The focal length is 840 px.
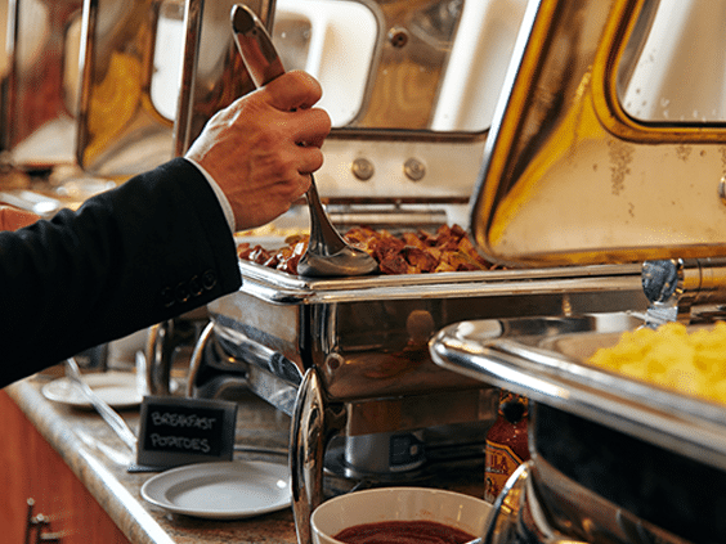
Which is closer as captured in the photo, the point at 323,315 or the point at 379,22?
the point at 323,315

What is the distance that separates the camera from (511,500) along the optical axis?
589 millimetres

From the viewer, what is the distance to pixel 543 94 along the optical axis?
2.42ft

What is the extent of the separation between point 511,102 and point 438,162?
3.54 feet

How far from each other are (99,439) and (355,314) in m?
0.77

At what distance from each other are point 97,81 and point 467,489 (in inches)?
63.7

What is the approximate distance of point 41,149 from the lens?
4079mm

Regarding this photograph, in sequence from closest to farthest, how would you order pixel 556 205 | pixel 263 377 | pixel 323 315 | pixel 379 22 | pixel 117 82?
pixel 556 205
pixel 323 315
pixel 263 377
pixel 379 22
pixel 117 82

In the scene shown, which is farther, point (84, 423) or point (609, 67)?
point (84, 423)

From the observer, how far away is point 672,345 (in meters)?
0.51

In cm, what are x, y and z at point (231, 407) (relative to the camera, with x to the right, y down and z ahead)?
(-20, 20, 125)

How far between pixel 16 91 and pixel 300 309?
3465 mm

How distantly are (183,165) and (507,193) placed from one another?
33cm

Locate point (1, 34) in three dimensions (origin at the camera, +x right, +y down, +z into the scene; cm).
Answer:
(-184, -121, 430)

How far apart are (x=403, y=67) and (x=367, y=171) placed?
0.81ft

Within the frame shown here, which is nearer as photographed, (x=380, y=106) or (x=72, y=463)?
(x=72, y=463)

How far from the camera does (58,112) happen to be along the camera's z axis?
3992 millimetres

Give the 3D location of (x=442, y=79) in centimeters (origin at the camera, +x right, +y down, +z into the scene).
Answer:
(17, -42, 182)

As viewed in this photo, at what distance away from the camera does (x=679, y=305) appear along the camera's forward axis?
74 centimetres

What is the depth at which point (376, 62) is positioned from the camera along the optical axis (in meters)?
1.76

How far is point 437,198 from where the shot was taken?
1797 mm

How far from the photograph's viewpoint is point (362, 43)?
5.70 feet

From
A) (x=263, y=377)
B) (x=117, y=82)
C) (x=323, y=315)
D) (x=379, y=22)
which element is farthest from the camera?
(x=117, y=82)
